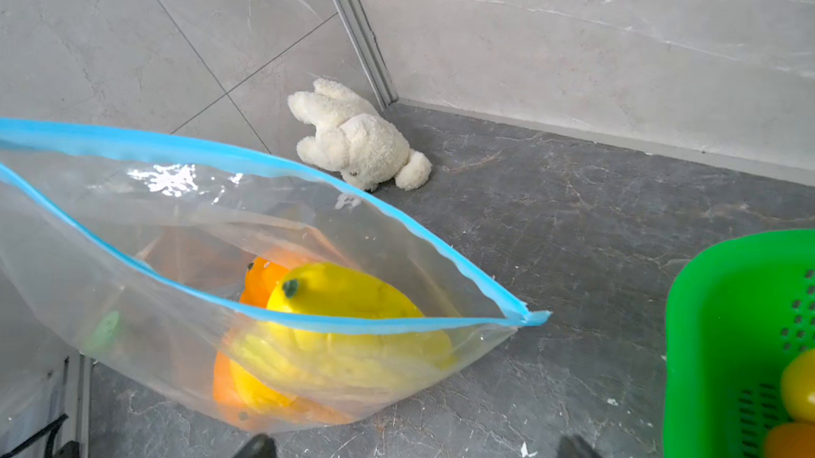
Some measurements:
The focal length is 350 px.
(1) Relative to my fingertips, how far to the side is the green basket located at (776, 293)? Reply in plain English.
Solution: My estimate is 21.2 cm right.
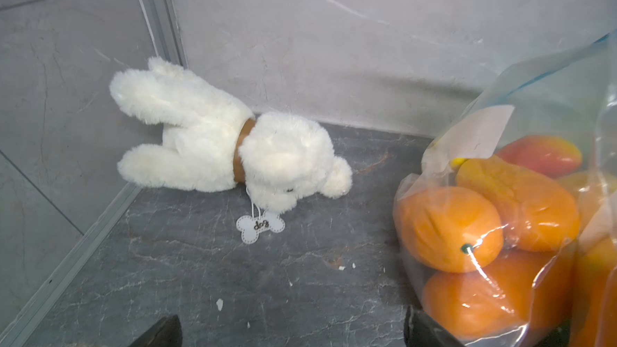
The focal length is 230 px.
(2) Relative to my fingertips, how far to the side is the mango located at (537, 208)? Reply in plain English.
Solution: My estimate is 18.5 cm right.
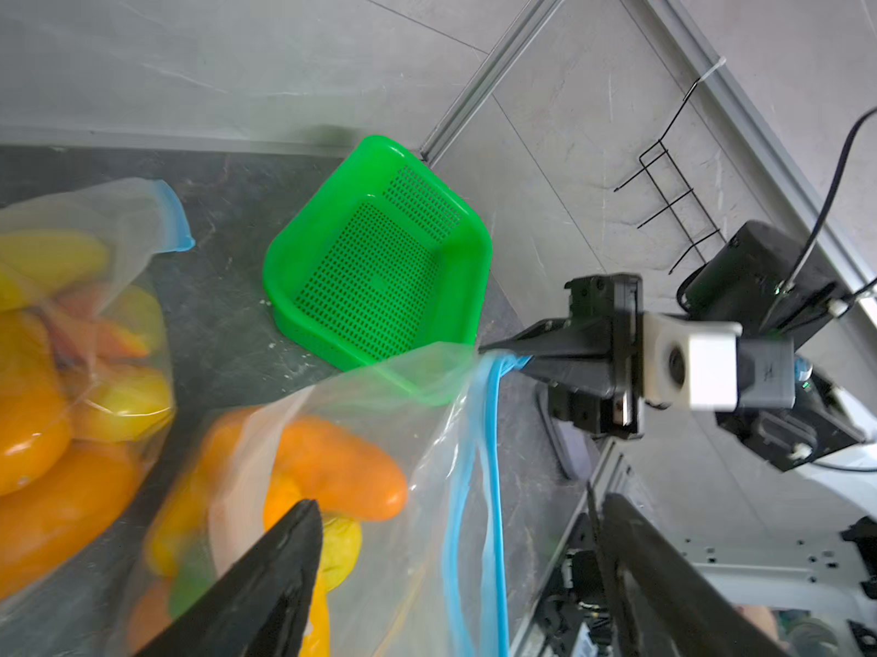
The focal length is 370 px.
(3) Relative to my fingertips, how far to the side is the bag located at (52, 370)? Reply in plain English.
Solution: My estimate is 25.7 cm left.
